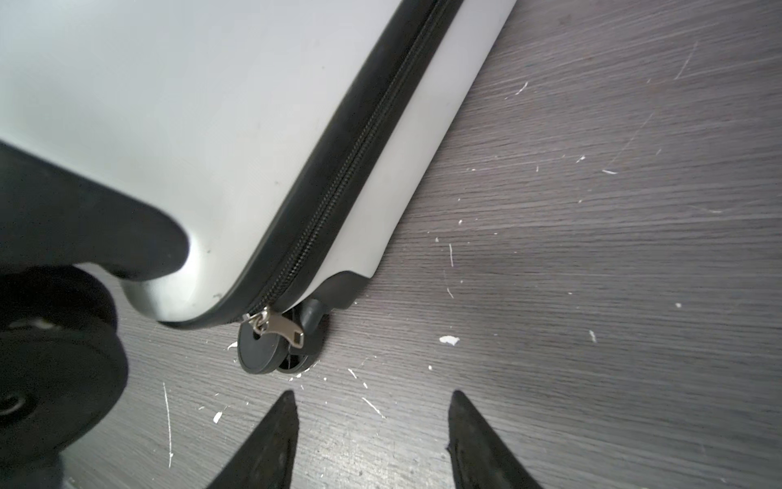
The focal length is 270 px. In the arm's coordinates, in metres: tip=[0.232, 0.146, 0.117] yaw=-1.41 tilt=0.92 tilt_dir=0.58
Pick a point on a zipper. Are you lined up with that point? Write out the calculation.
Zipper: pixel (294, 260)
Where the gripper would land if lowered vertically: (446, 378)
Gap right in the picture ~ -0.039 m
Gap up in the picture ~ 0.052 m
Picture right, in the arm's axes = (cos(yaw), sin(yaw)) = (cos(-1.41), sin(-1.41)) = (0.160, -0.987)
Picture up, in the arm's axes = (-sin(yaw), cos(yaw)) = (0.987, 0.160)
Move = gap right * picture right + gap up * picture up = -0.039 * (0.160, -0.987) + 0.052 * (0.987, 0.160) = (0.045, 0.047) m
New position = tip + move = (0.232, 0.146) + (0.045, 0.047) = (0.277, 0.193) m
Length of the move = sqrt(0.045**2 + 0.047**2) = 0.065 m
Lined up (within 0.02 m)? 0.065 >= 0.02, so no
